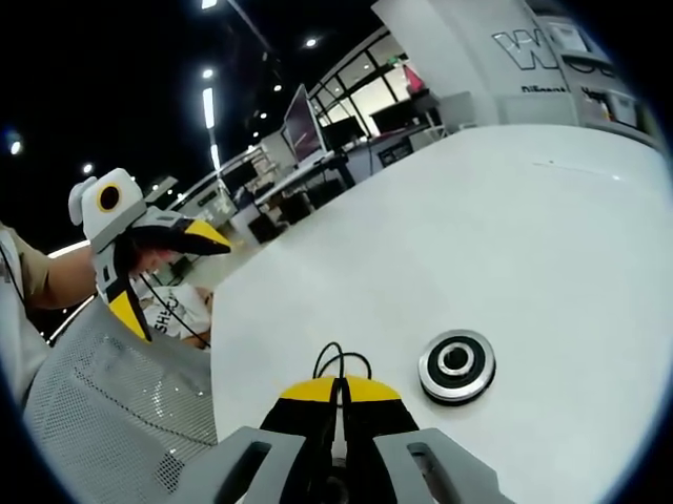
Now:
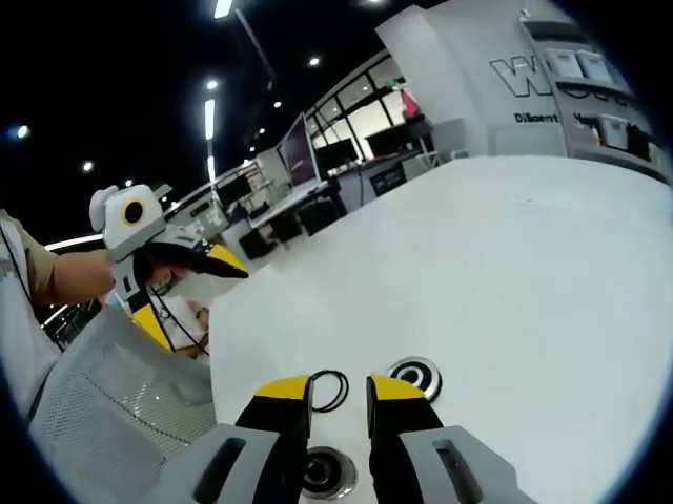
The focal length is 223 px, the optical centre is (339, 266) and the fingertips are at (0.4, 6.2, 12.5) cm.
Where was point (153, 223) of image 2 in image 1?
[131, 207]
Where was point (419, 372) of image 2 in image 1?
[468, 350]
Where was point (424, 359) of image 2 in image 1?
[472, 334]
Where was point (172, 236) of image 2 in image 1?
[153, 218]
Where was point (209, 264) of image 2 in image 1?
[190, 241]
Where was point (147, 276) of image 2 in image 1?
[132, 264]
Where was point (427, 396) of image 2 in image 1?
[483, 384]
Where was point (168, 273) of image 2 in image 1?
[157, 259]
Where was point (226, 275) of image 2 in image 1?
[211, 252]
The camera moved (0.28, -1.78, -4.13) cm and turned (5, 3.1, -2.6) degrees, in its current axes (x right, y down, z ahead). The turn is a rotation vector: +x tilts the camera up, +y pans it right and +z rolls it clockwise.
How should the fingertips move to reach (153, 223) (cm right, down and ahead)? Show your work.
Match in image 1: (131, 207)
Lens distortion: too large to triangulate
Estimated depth ~ 17.5 cm
Right of the camera ~ -20.1 cm
Down from the camera ~ -4.7 cm
From the fingertips = (right, down, depth) - fingertips = (-20.1, -4.7, 17.5) - (0.4, 6.2, 12.5) = (-20.5, -10.9, 5.0) cm
Between the fingers? no
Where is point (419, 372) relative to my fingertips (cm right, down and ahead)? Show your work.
Match in image 1: (468, 350)
Lens distortion: too large to triangulate
Estimated depth ~ 13.8 cm
Right of the camera ~ 5.7 cm
Down from the camera ~ 7.5 cm
From the fingertips = (right, down, depth) - fingertips = (5.7, 7.5, 13.8) - (0.4, 6.2, 12.5) = (5.3, 1.3, 1.3) cm
Between the fingers? no
